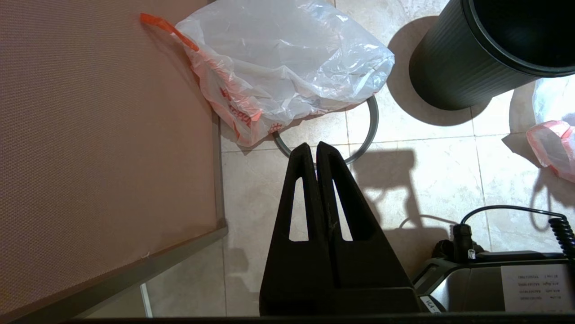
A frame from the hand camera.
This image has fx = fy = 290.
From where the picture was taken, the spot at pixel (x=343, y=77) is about 0.607 meters away.
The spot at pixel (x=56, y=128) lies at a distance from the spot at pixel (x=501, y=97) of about 0.863 meters.
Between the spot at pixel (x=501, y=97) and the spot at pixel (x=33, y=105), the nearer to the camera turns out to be the spot at pixel (x=33, y=105).
